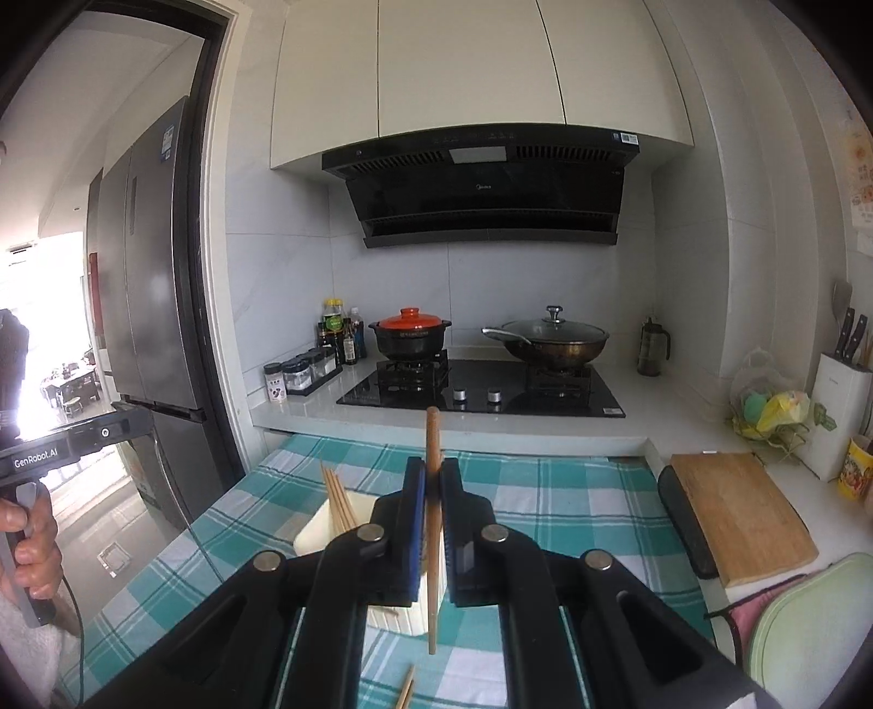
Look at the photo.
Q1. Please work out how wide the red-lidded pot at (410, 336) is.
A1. 22.4 centimeters

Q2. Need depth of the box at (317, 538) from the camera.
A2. 36.4 centimeters

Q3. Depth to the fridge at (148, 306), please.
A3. 81.0 centimeters

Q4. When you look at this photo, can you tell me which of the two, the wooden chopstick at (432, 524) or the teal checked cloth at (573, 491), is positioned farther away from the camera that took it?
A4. the teal checked cloth

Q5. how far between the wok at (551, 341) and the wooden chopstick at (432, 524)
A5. 74.1 centimeters

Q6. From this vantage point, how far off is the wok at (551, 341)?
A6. 78.0 centimeters

